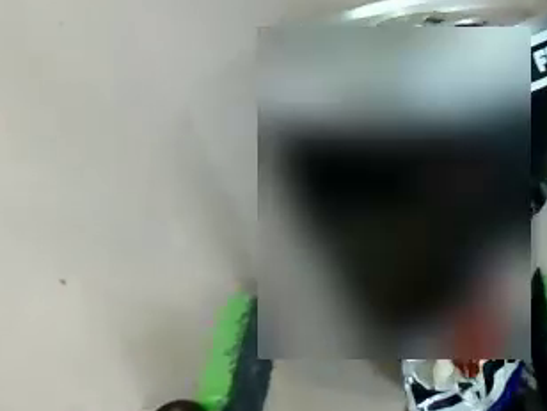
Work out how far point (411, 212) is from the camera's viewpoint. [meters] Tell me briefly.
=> In this image, the depth of point (411, 212) is roughly 0.096 m.
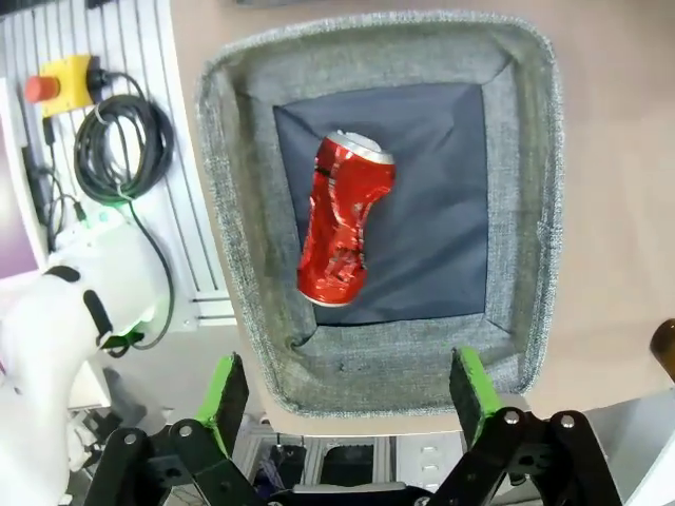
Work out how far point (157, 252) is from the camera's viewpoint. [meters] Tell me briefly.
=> In this image, the depth of point (157, 252) is roughly 0.494 m.
